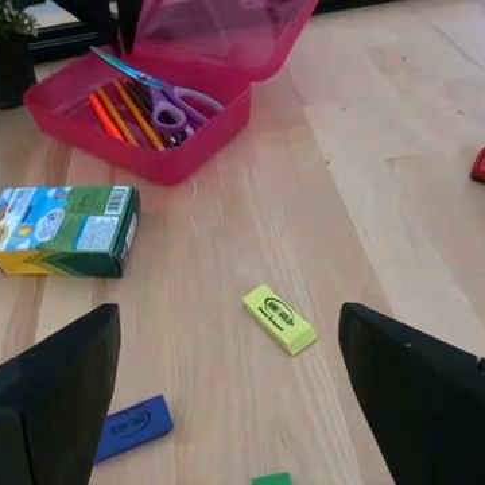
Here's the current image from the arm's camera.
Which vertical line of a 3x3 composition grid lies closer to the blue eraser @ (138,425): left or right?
Left
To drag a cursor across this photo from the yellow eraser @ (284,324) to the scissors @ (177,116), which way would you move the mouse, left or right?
Left
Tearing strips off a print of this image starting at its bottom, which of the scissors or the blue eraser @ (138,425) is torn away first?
The blue eraser
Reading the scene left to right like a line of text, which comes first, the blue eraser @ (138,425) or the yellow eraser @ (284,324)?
The blue eraser
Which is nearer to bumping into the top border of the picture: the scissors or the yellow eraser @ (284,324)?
The scissors
